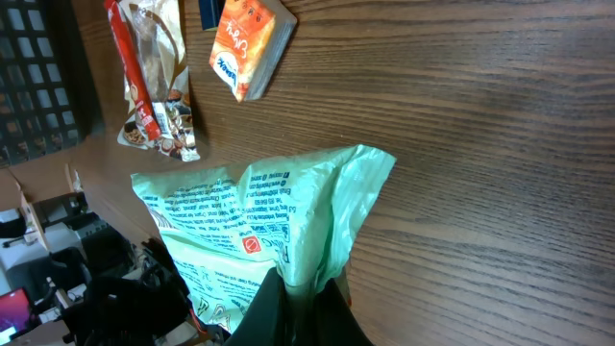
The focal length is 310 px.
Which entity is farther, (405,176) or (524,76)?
(405,176)

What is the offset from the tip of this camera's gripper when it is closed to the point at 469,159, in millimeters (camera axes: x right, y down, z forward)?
(92, -42, 79)

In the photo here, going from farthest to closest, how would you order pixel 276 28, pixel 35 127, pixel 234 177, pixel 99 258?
pixel 99 258
pixel 35 127
pixel 276 28
pixel 234 177

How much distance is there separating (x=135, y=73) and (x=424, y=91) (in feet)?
0.974

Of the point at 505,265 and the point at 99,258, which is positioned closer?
the point at 505,265

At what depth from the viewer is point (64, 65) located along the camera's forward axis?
0.486 metres

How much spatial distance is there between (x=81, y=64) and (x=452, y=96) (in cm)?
57.4

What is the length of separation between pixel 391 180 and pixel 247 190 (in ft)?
0.466

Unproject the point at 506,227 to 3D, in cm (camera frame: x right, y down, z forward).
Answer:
(11.2, 3.1, 17.2)

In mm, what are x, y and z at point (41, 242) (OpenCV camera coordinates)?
(-2907, 788, 3406)

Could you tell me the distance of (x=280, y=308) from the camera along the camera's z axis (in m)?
0.070

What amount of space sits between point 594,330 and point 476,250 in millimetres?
63

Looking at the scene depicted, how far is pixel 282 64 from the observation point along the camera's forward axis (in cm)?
24.2

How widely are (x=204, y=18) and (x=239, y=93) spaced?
3.07 inches

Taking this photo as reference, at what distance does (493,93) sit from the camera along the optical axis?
6.16 inches

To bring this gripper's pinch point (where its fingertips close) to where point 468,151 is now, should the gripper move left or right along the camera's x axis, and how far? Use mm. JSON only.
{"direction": "right", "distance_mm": 91}

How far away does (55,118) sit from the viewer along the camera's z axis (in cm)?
48.8

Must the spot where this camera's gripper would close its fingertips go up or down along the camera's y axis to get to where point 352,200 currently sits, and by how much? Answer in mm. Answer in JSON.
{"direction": "up", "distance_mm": 27}

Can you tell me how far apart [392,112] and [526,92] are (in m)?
0.070

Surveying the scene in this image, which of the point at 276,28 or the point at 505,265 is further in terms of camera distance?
the point at 276,28

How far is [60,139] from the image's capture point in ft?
1.639

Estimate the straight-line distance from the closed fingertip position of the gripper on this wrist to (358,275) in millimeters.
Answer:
176

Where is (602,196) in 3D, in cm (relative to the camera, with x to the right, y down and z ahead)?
(13.6, 1.1, 14.1)

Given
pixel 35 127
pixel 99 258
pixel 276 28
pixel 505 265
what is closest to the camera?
pixel 505 265

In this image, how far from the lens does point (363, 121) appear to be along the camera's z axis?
0.691 ft

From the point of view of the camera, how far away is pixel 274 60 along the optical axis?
232 mm

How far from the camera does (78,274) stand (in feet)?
11.424
